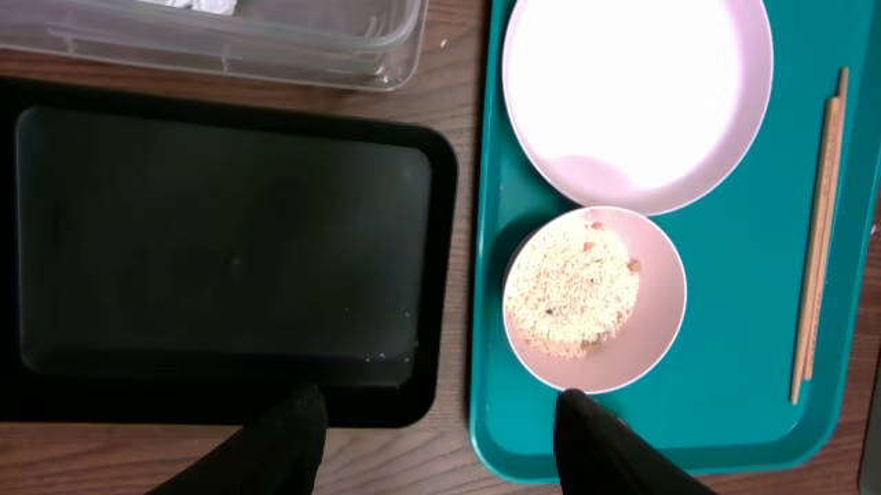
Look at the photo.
Using the camera on my hand, how far up or down is the teal tray @ x=708, y=407 from where I point? (in millimetres)
down by 198 millimeters
What's the forward offset of the teal tray @ x=708, y=407 from the fingertips along the tool axis? (in millimetres)
193 millimeters
In which lateral direction, left or right, does the black tray @ x=234, y=228 sit relative to the gripper?
left
